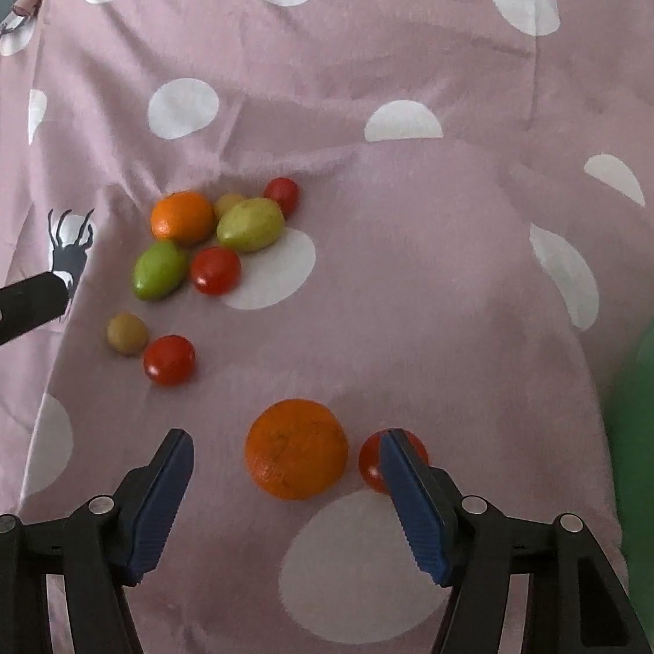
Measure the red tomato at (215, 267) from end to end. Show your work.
Physical span ≈ 3.0 cm
Endpoints: (211, 294), (219, 246)
Span in the image = √((219 - 211)² + (294 - 246)²) = 49 px
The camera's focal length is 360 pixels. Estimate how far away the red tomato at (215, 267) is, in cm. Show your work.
Distance from the camera = focal length · physical span / span in the image = 360 · 3.0 / 49 = 22.0 cm
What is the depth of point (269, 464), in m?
0.127
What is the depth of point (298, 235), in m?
0.234
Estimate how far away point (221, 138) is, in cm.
25.4
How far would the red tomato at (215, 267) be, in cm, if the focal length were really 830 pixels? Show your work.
Distance from the camera = focal length · physical span / span in the image = 830 · 3.0 / 49 = 50.8 cm
